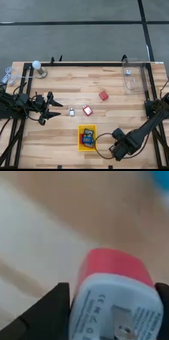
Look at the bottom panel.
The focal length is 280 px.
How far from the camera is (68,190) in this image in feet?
0.424

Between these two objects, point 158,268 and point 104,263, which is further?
point 158,268

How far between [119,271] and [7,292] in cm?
7.8

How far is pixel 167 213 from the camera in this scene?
5.20 inches

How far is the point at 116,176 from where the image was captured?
0.415 ft

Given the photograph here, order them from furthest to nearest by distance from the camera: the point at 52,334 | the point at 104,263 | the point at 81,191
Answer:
the point at 81,191 > the point at 104,263 > the point at 52,334

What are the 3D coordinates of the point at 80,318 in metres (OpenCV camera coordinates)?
(-0.001, 0.020, 0.090)

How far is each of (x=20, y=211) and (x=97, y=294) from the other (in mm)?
66

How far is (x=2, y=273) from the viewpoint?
14.5 cm

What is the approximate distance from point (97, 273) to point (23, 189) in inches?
2.48

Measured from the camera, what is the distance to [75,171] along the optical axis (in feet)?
0.414

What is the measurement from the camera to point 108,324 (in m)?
0.091

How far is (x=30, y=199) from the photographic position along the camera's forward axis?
131mm

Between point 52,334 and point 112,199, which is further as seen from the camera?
point 112,199

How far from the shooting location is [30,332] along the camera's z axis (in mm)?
67

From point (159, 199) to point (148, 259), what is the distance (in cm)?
3.0

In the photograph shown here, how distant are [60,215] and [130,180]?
0.037 metres

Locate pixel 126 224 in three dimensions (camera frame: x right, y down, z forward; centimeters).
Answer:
(2.0, -1.5, 13.4)

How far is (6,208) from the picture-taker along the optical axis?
0.133m

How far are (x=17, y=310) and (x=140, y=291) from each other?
0.282 feet

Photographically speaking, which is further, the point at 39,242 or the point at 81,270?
the point at 39,242

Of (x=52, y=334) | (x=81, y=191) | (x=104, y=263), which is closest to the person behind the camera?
(x=52, y=334)

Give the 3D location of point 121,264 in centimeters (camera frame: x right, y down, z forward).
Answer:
(1.3, 0.3, 9.7)
